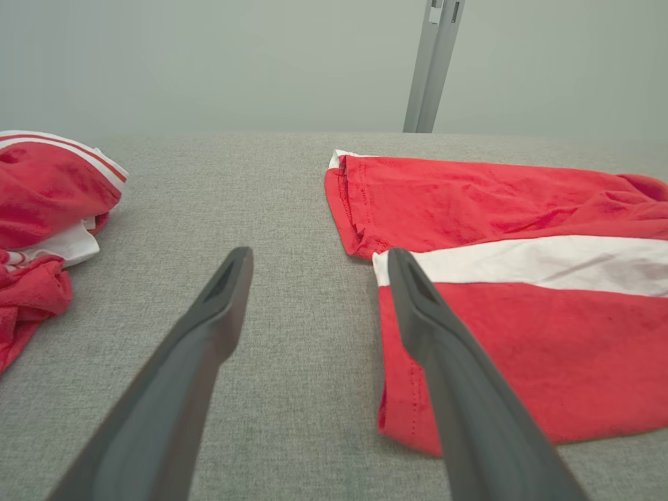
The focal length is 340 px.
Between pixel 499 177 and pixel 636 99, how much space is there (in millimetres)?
809

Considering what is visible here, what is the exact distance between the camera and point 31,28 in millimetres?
526

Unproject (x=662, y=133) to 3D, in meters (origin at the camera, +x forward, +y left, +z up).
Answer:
(0.865, -0.827, 0.296)

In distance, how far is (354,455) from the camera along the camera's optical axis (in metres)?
0.156

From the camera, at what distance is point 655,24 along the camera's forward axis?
0.698 m

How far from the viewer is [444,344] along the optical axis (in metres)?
0.074

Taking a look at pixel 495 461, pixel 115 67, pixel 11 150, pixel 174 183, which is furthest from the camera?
pixel 115 67

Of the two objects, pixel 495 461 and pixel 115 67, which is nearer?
pixel 495 461

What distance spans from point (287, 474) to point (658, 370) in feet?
0.648

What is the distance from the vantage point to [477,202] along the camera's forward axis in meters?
0.266

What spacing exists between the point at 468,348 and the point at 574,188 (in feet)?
0.921

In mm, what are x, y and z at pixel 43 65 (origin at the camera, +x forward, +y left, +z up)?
(564, 539, 345)

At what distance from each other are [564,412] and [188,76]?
0.730 meters

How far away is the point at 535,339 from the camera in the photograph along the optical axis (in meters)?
0.179

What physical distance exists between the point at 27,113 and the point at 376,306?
0.813 m

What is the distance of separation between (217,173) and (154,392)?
0.289m

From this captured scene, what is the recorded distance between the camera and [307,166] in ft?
1.113

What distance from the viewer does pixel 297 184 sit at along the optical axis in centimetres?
30.8

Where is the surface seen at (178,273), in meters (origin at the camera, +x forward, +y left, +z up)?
(0.219, 0.103, -0.015)

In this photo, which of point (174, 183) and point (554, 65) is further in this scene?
point (554, 65)

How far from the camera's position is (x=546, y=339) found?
0.181 metres

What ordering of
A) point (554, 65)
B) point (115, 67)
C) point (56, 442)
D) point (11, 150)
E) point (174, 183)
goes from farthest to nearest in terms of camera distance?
1. point (554, 65)
2. point (115, 67)
3. point (174, 183)
4. point (11, 150)
5. point (56, 442)

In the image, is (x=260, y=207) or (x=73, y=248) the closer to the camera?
(x=73, y=248)
